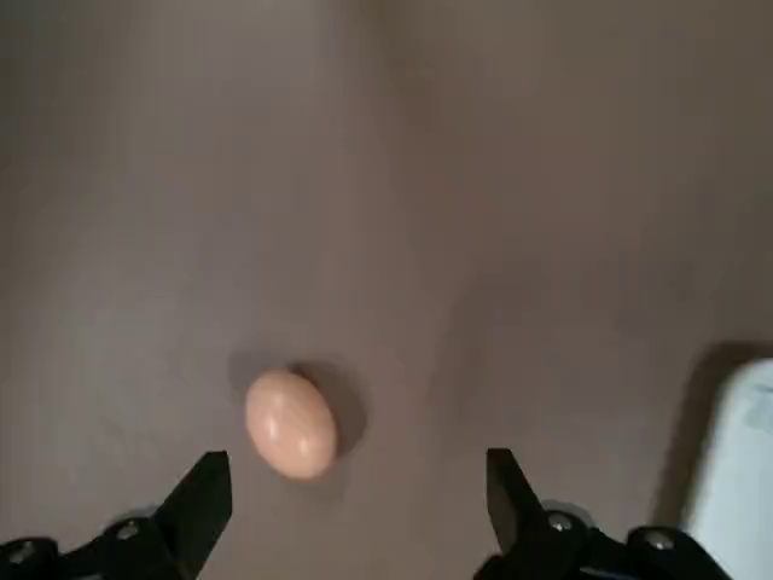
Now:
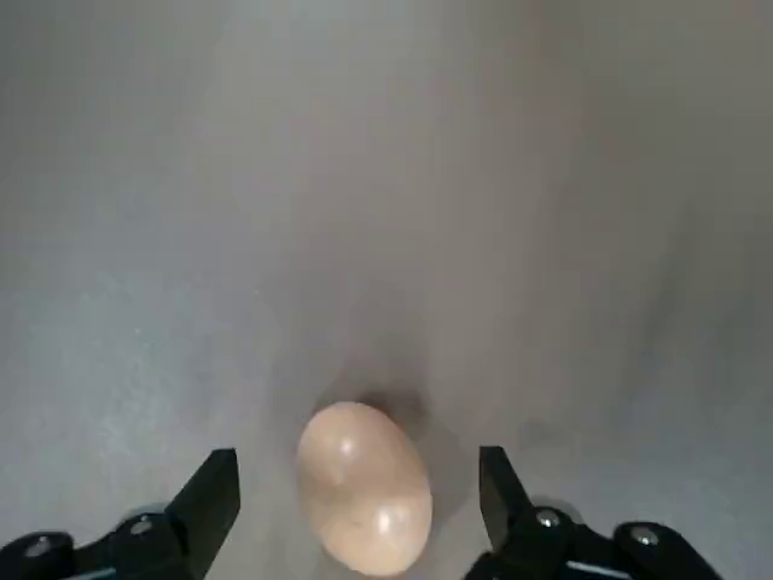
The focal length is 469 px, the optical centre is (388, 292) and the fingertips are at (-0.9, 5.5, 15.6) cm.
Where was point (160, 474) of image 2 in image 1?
[149, 441]
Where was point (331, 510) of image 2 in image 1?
[268, 439]
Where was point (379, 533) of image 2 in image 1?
[296, 452]
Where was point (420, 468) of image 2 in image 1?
[327, 410]
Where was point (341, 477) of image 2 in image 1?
[275, 421]
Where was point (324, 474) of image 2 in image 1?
[263, 419]
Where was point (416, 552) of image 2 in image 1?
[325, 463]
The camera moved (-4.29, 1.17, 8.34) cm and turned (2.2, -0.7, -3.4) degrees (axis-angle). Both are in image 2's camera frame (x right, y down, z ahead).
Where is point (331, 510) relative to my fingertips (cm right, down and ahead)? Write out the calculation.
Match in image 1: (268, 439)
Lens distortion: small
Corrected for the turn = (268, 439) rotated by (-2.2, 0.7, 3.4) degrees = (264, 451)
Parallax in x = 264 − 331 = -67 px
Pixels from centre = 264 − 388 = -124 px
Depth = (focal length × move right − pixels from centre × move ahead) / parallax = (469 × (-4.29) − (-124) × 8.34) / (-67) = (-2012.01 − (-1034.16)) / (-67) = -977.85 / (-67) = 14.6 cm
Right of the camera = (x − centre x) × depth / focal length = (331 − 388) × 14.6 / 469 = -1.8 cm
Down from the camera = (y − centre y) × depth / focal length = (510 − 292) × 14.6 / 469 = 6.8 cm
From the fingertips = (right, down, depth) − fingertips = (-1.8, 6.8, 14.6) − (-0.9, 5.5, 15.6) = (-0.9, 1.3, -1.0) cm
Would closing now pinch that exact spot? maybe
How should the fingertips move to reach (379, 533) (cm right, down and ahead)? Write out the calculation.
Match in image 1: (296, 452)
Lens distortion: small
Corrected for the turn = (296, 452) rotated by (-2.2, 0.7, 3.4) degrees = (291, 466)
Parallax in x = 291 − 379 = -88 px
Pixels from centre = 291 − 388 = -97 px
Depth = (focal length × move right − pixels from centre × move ahead) / parallax = (469 × (-4.29) − (-97) × 8.34) / (-88) = (-2012.01 − (-808.98)) / (-88) = -1203.03 / (-88) = 13.7 cm
Right of the camera = (x − centre x) × depth / focal length = (379 − 388) × 13.7 / 469 = -0.3 cm
Down from the camera = (y − centre y) × depth / focal length = (533 − 292) × 13.7 / 469 = 7.0 cm
From the fingertips = (right, down, depth) − fingertips = (-0.3, 7.0, 13.7) − (-0.9, 5.5, 15.6) = (0.6, 1.5, -1.9) cm
Would closing now pinch that exact spot? maybe
